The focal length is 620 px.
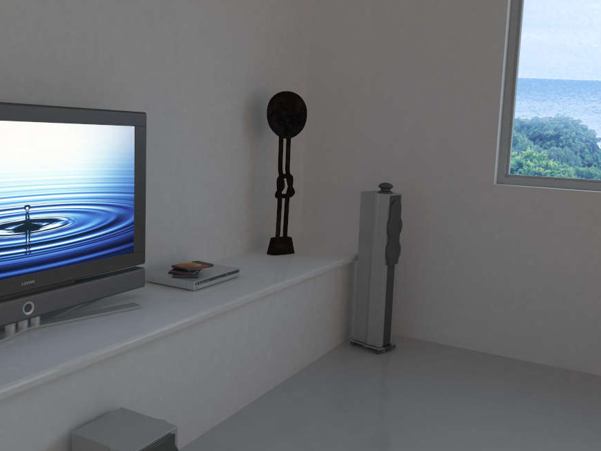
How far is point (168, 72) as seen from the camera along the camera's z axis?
3.44 meters

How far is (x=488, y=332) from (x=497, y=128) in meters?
1.43

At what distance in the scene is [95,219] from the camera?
2774 millimetres

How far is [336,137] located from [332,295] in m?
1.28

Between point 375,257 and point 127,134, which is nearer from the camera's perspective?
point 127,134

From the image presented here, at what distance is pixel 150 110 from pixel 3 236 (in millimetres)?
1223

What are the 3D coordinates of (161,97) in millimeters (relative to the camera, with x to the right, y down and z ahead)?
(-776, -714, 3413)

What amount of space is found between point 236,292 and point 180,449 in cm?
81

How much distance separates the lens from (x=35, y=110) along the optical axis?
7.98ft

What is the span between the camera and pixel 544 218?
4.12 meters

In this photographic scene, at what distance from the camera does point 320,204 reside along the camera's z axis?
4.91m

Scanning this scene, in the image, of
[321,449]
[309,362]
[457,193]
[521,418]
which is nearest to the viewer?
[321,449]

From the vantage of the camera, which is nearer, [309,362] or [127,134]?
[127,134]

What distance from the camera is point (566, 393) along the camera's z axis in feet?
12.3

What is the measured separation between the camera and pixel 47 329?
8.36 feet

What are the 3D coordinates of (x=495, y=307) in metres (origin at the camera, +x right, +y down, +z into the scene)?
(1.37, 0.58, 4.34)

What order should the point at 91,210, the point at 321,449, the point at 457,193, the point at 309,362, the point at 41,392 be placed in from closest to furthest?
the point at 41,392 < the point at 91,210 < the point at 321,449 < the point at 309,362 < the point at 457,193

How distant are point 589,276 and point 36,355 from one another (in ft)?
11.0

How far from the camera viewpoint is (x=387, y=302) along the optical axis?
4.30 m

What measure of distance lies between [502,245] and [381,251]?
0.85 m

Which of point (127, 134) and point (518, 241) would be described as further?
point (518, 241)

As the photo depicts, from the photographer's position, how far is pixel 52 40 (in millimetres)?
2749

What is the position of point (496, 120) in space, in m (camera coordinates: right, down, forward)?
(1.34, -0.72, 4.19)
